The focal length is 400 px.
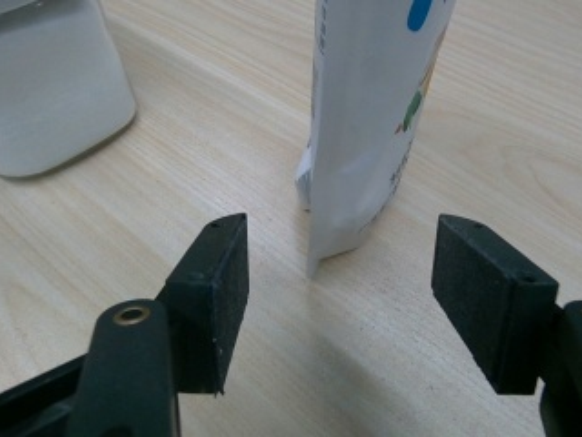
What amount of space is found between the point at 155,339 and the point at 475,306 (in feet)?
0.203

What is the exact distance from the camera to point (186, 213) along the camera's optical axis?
167 millimetres

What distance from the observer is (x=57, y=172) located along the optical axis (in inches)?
7.02

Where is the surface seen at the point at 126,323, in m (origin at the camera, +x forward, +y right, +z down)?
(0.063, -0.026, 0.017)

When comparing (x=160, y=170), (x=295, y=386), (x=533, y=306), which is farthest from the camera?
(x=160, y=170)

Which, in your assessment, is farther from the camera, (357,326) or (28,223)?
(28,223)

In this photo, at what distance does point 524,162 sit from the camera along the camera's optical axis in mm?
186

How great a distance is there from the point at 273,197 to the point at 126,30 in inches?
6.24

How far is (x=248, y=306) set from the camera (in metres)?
0.143

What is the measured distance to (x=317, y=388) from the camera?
0.127 metres

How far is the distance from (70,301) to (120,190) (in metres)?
0.051

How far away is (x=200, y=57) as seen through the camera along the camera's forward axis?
9.04 inches

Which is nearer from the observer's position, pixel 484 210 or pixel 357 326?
pixel 357 326

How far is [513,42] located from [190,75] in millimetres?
206

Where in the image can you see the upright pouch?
(373,117)

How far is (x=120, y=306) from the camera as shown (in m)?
0.068

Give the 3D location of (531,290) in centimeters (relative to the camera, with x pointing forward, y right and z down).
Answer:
(6.7, 4.2, 1.3)

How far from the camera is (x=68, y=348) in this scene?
0.134 m
